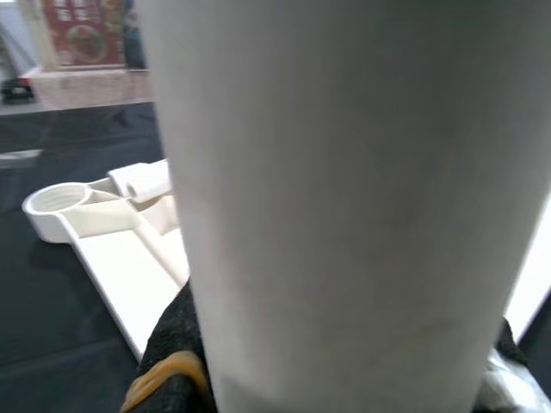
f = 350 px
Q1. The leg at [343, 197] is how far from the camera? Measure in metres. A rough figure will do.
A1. ~0.04 metres

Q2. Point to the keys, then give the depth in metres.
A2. Not visible

